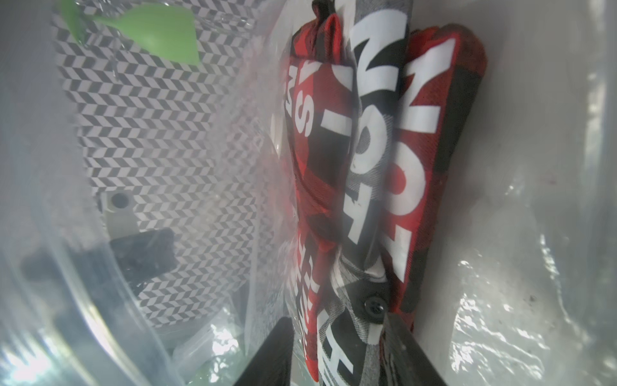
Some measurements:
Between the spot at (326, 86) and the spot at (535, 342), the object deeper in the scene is the spot at (326, 86).
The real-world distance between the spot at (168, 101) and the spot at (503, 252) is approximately 26 in.
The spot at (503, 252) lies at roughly 4 in from the camera.
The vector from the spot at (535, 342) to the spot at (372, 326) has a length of 3 in.
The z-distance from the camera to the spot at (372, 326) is 5 in.
